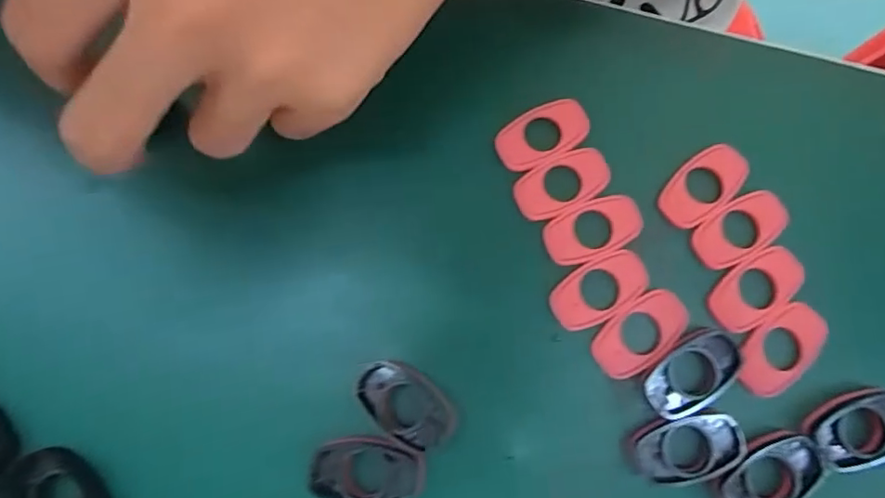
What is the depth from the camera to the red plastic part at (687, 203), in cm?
18.7
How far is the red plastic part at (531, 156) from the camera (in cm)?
19.0
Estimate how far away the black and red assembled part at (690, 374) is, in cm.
17.2
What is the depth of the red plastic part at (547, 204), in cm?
18.7
